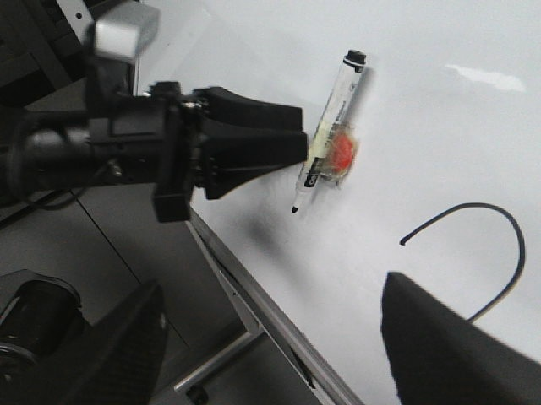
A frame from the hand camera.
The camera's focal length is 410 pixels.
Prompt: To line the hand up with the marker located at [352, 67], how far left or right, and how far up or down?
[A] left 0.054 m, then down 0.053 m
[B] right 0.054 m, then up 0.053 m
[C] right 0.054 m, then down 0.053 m
[D] left 0.054 m, then up 0.053 m
Response: [B] right 0.054 m, then up 0.053 m

Prompt: How far ahead along the tool axis is the marker from the TCP?
[A] 0.191 m
[B] 0.126 m
Response: [A] 0.191 m

